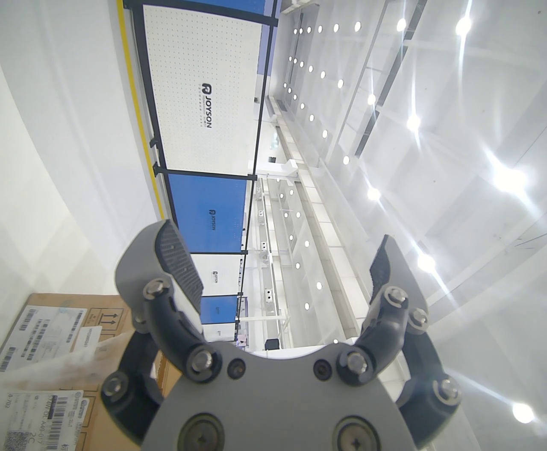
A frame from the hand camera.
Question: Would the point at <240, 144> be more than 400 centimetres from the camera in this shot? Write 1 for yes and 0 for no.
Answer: 0

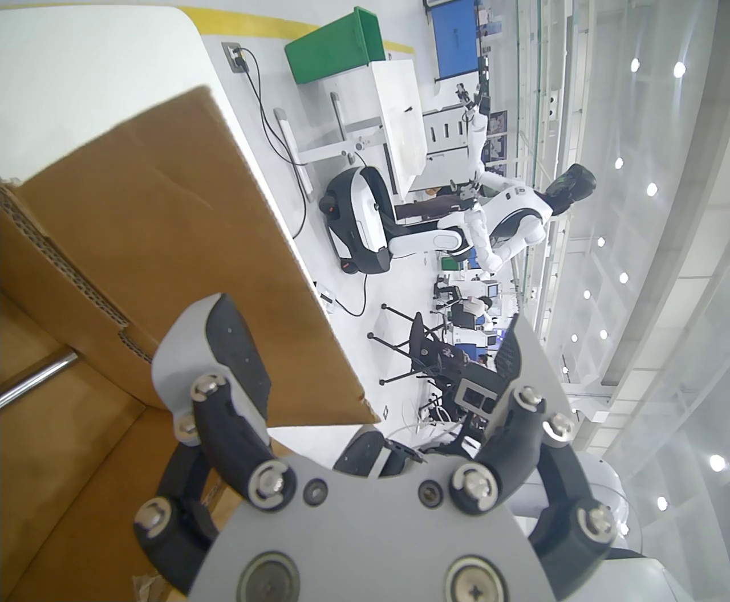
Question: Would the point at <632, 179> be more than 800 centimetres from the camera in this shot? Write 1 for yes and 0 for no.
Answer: 0

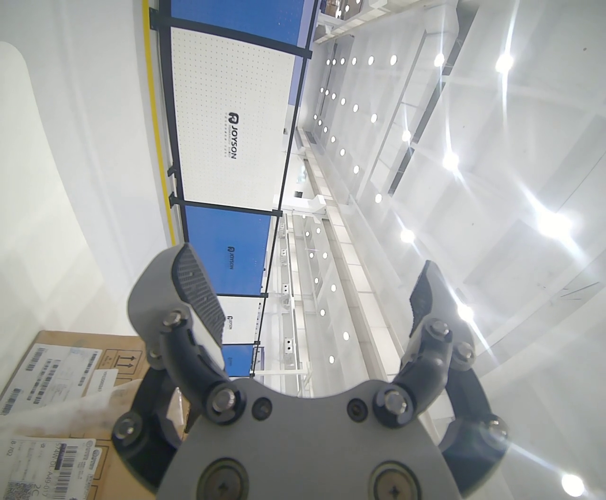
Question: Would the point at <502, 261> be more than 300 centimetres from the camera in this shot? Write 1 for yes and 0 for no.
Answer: 1

